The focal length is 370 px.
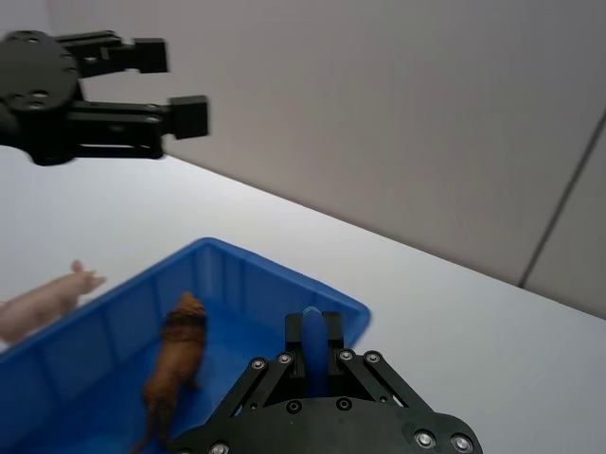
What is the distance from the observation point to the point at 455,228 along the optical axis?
1.586 ft

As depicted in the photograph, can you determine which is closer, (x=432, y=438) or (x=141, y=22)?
(x=432, y=438)

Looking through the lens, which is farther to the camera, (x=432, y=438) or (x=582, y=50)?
(x=582, y=50)

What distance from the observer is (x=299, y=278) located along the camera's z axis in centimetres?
32.2

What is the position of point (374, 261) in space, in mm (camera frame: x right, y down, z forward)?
(94, 44, 478)

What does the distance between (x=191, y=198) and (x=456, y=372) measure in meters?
0.430

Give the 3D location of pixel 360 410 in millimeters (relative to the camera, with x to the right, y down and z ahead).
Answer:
(17, 54, 110)

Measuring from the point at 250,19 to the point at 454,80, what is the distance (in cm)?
29.6

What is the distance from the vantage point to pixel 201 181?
0.630m

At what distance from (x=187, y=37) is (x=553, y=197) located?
56.7 centimetres

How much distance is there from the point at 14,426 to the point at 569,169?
1.748 feet

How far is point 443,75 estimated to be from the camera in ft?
1.387

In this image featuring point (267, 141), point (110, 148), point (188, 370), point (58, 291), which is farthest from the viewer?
point (267, 141)

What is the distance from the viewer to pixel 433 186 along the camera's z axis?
479mm

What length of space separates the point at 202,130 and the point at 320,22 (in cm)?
37.2

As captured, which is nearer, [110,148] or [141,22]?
[110,148]

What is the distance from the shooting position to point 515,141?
0.409m

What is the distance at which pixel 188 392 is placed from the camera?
29.6cm

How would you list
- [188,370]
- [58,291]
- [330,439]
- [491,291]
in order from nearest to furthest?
[330,439] < [188,370] < [58,291] < [491,291]

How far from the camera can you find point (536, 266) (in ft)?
1.472

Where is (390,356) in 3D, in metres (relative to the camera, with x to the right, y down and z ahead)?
(0.084, 0.122, 0.352)

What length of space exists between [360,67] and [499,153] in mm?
198

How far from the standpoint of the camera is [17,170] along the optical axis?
0.586 metres
